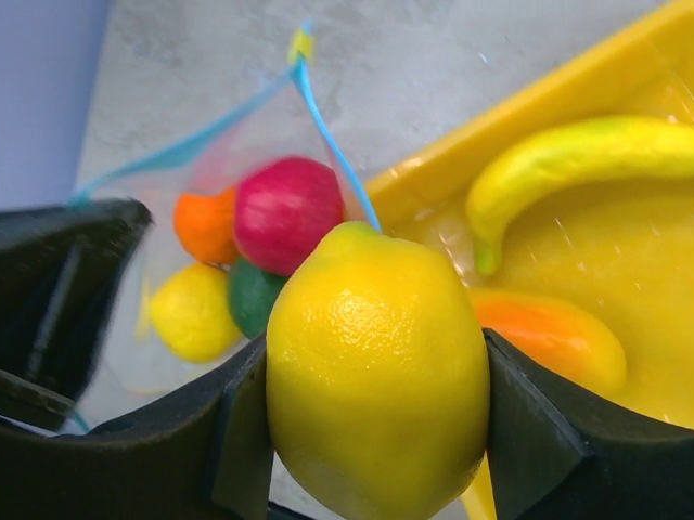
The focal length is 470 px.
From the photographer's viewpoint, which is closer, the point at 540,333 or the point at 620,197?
the point at 540,333

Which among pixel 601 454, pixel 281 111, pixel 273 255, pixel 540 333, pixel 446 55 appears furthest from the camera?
pixel 281 111

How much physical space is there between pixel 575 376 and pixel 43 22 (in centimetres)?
59.1

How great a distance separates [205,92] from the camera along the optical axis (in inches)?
18.29

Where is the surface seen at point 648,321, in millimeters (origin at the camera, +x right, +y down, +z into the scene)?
(191, 39, 281)

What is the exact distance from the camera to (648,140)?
9.16 inches

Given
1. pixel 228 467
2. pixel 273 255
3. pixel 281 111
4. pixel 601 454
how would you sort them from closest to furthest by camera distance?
pixel 601 454 < pixel 228 467 < pixel 273 255 < pixel 281 111

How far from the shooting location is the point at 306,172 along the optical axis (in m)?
0.287

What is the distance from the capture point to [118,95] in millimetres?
517

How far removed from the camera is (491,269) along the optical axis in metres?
0.309

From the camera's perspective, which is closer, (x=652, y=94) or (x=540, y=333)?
(x=540, y=333)

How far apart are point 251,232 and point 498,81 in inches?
8.32

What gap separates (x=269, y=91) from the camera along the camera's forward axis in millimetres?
430

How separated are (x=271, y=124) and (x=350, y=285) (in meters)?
0.346

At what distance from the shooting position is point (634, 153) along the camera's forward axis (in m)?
0.236

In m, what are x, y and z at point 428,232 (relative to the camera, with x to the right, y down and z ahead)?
(0.061, -0.021, 0.348)

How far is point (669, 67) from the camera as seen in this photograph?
0.912 feet

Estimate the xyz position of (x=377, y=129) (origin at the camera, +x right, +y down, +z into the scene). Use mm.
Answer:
(25, -105, 380)

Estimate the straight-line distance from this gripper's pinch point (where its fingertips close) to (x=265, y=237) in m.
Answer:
0.152

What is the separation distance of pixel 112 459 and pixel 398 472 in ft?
0.222

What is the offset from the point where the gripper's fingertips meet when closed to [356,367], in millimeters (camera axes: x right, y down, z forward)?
(-9, -4, -44)

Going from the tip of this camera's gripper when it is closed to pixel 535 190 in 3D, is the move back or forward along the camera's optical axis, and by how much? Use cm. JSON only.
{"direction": "forward", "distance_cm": 11.2}

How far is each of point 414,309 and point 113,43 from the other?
21.82 inches

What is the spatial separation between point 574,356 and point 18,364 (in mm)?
252

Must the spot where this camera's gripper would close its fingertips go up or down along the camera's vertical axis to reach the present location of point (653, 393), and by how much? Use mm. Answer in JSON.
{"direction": "down", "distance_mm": 56}

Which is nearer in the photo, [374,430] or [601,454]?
[601,454]

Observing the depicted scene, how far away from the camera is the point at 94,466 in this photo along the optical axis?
5.4cm
